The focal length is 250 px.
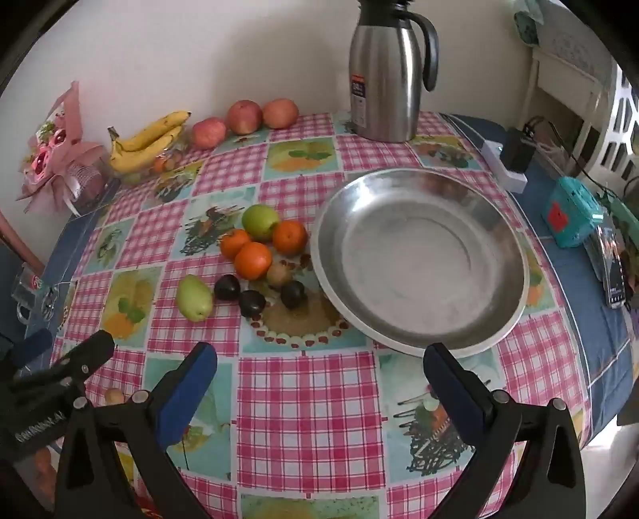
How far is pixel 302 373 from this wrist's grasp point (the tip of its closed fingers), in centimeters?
8.8

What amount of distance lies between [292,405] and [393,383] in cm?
8.7

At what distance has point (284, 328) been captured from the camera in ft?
0.737

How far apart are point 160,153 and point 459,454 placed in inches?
25.34

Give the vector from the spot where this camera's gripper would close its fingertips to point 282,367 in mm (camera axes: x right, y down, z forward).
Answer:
(-33, 46, 76)

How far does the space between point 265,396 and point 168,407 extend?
0.146 m

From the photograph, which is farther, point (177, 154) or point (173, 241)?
point (177, 154)

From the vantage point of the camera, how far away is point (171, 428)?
0.194 feet

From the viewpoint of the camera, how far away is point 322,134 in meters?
0.404

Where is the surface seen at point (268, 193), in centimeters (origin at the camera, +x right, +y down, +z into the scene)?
(-7.0, -11.6, 32.8)

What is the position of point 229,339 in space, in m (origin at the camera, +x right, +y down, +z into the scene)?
(-0.087, 0.064, 0.223)

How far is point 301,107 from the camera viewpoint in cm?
45.5

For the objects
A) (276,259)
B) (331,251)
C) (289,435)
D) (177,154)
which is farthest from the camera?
(177,154)

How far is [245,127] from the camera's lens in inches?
16.86

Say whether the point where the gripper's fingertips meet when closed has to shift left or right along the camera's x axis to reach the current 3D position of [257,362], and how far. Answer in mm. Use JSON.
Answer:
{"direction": "left", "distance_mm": 57}

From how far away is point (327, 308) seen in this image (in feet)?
0.757

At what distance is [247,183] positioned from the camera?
13.68 inches

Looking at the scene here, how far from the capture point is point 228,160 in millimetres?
391

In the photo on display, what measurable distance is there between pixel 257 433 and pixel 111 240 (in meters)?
0.427

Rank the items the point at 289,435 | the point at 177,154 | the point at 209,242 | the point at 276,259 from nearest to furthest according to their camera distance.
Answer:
the point at 289,435 → the point at 276,259 → the point at 209,242 → the point at 177,154

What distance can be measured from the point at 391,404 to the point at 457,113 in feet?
2.106

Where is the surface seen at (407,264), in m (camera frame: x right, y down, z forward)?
(0.094, -0.011, 0.246)

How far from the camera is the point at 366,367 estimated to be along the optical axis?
0.198 meters

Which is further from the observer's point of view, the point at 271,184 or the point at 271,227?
the point at 271,184

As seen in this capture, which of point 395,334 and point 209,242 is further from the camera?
point 209,242

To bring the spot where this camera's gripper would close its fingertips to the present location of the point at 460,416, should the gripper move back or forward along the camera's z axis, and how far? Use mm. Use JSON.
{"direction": "back", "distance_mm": 63}

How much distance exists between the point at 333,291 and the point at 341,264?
51mm
